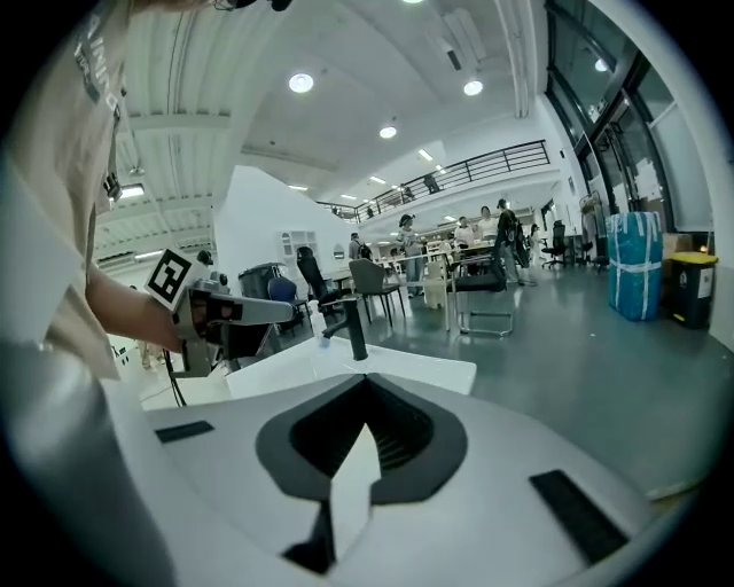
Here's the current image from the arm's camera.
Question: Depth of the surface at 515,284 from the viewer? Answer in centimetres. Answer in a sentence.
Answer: The surface at 515,284 lies at roughly 252.5 cm from the camera.

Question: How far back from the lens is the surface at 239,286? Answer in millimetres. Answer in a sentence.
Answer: The surface at 239,286 has a depth from the camera of 2630 mm.

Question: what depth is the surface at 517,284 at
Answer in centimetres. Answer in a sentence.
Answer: In camera coordinates, the surface at 517,284 has a depth of 248.7 cm.

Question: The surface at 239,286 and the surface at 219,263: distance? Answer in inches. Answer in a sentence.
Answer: The surface at 219,263 lies at a distance from the surface at 239,286 of about 20.3 in.

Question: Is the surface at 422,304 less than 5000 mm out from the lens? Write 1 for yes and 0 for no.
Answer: 1

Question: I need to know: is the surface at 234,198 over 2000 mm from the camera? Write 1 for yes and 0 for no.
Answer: 1

